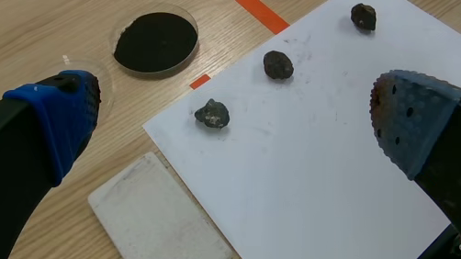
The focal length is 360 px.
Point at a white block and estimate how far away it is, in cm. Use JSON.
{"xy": [158, 223], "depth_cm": 25.9}
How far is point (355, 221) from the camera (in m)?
0.263
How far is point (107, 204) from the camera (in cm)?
26.8
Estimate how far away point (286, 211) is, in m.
0.270
